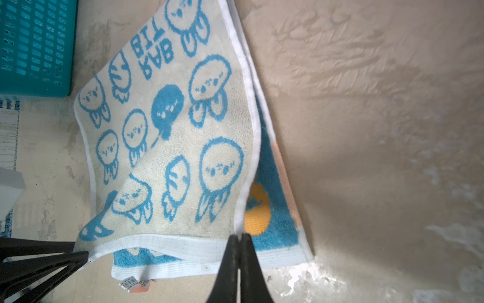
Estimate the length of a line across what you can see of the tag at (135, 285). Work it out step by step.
Actual span ≈ 3.1 cm
Edges: (120, 282), (148, 288)
Span in pixels = √((148 - 120)² + (288 - 282)²) = 29 px
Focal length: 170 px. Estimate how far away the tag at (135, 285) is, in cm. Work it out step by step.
Distance from the camera = focal length · actual span / span in pixels = 170 · 3.1 / 29 = 18.2 cm
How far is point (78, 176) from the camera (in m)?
0.285
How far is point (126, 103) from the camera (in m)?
0.218
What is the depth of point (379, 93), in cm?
10.7
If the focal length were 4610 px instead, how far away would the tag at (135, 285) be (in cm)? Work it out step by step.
Distance from the camera = focal length · actual span / span in pixels = 4610 · 3.1 / 29 = 492.8 cm
